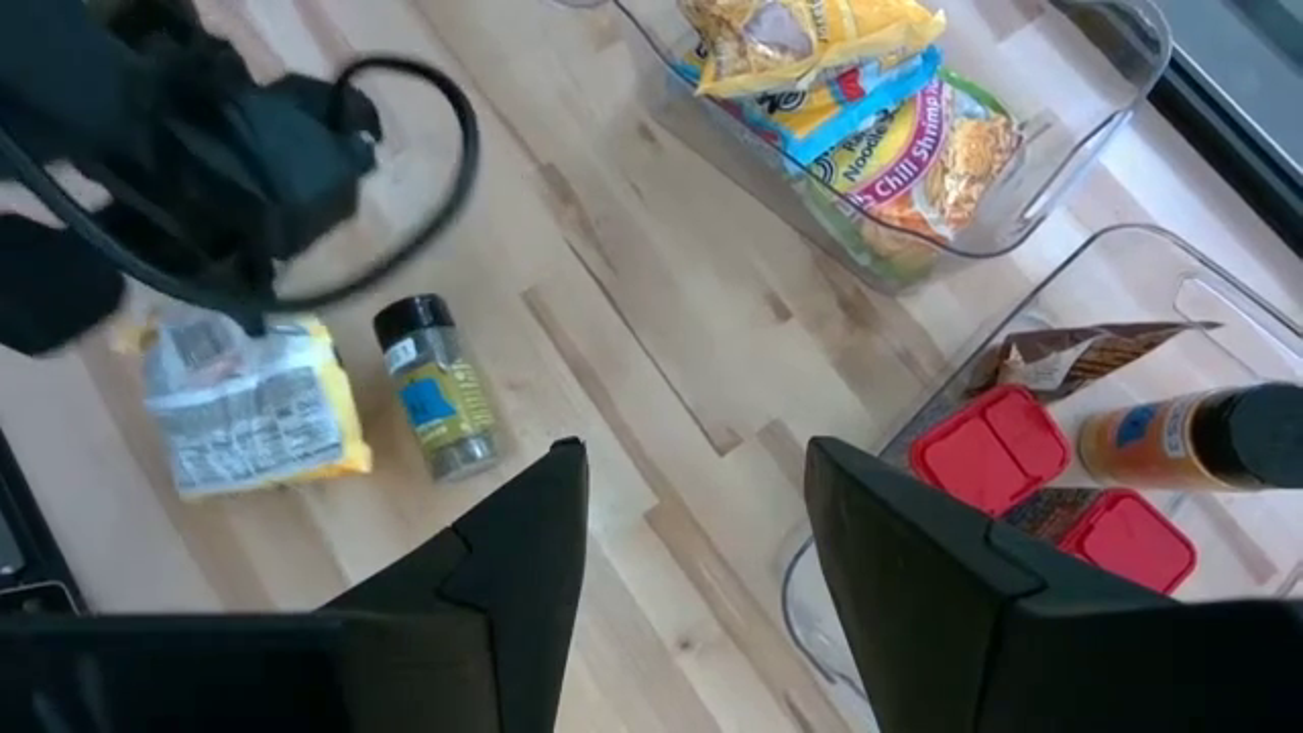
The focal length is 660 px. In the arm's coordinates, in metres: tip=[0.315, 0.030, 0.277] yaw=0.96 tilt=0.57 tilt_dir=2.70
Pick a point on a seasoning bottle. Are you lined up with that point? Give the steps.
Seasoning bottle: at (436, 379)
Where the gripper would land: (718, 493)
Offset right in the picture: about -0.152 m
Offset up in the picture: about 0.061 m
Picture right, in the arm's axes = (cos(yaw), sin(yaw)) = (cos(0.96), sin(0.96)) = (0.574, 0.819)
Picture up, in the arm's axes = (-sin(yaw), cos(yaw)) = (-0.819, 0.574)
Move = offset right * picture right + offset up * picture up = -0.152 * (0.574, 0.819) + 0.061 * (-0.819, 0.574) = (-0.137, -0.089) m
Goal = tip + move = (0.315, 0.030) + (-0.137, -0.089) = (0.178, -0.059) m
Length of the move = sqrt((-0.137)^2 + (-0.089)^2) = 0.163 m
Lined up (within 0.02 m)? 0.163 >= 0.02, so no
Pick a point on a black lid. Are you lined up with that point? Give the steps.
Black lid: at (414, 314)
Where the gripper would land: (718, 493)
Offset right in the picture: about -0.168 m
Offset up in the picture: about 0.099 m
Picture right, in the arm's axes = (cos(yaw), sin(yaw)) = (cos(0.96), sin(0.96)) = (0.574, 0.819)
Picture up, in the arm's axes = (-sin(yaw), cos(yaw)) = (-0.819, 0.574)
Move = offset right * picture right + offset up * picture up = -0.168 * (0.574, 0.819) + 0.099 * (-0.819, 0.574) = (-0.178, -0.081) m
Goal = tip + move = (0.315, 0.030) + (-0.178, -0.081) = (0.137, -0.051) m
Length of the move = sqrt((-0.178)^2 + (-0.081)^2) = 0.196 m
Lined up (within 0.02 m)? 0.196 >= 0.02, so no
